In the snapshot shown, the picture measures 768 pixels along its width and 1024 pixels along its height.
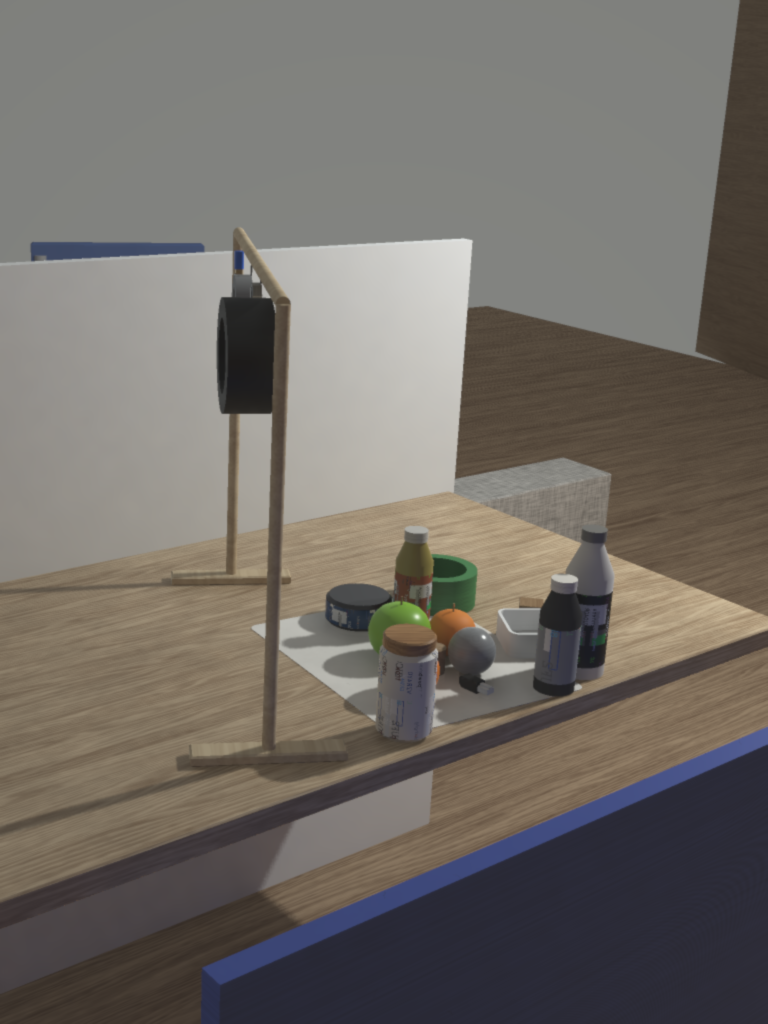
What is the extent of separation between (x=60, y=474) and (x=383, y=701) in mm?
631

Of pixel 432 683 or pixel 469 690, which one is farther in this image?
pixel 469 690

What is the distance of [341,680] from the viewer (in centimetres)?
161.8

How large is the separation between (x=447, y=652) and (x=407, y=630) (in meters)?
0.22

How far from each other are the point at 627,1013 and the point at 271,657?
1.566 ft

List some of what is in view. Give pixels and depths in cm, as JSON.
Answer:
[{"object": "can", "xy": [354, 605], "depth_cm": 174.6}, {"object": "plug", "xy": [475, 684], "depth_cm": 159.9}]

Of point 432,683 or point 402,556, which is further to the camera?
point 402,556

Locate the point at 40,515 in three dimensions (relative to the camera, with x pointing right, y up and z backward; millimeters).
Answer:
(-456, -5, -1859)

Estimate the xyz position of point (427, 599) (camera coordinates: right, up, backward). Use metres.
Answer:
(0.054, -0.109, -1.748)

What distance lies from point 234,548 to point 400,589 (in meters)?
0.26

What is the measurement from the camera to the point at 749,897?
122.6 cm

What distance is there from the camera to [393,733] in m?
1.47

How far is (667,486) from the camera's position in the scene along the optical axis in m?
4.68

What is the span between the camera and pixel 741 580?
3859mm

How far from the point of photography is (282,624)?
176.5 centimetres

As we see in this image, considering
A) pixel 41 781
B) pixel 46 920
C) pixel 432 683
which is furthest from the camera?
pixel 46 920

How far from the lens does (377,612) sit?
1665mm

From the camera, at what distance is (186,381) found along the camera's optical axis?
1949 mm
